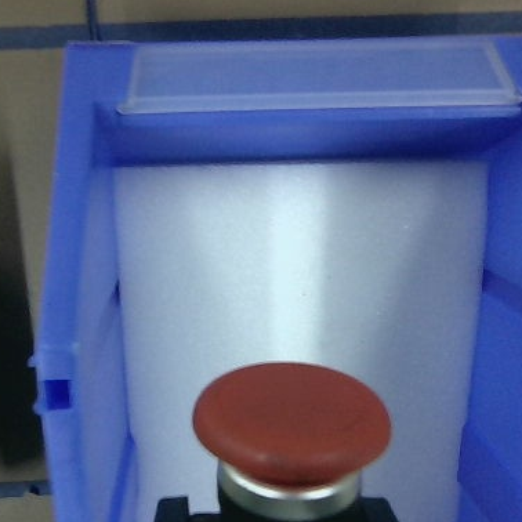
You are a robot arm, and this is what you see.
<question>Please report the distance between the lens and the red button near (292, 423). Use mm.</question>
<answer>~135 mm</answer>
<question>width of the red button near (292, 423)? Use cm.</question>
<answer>~4.2 cm</answer>
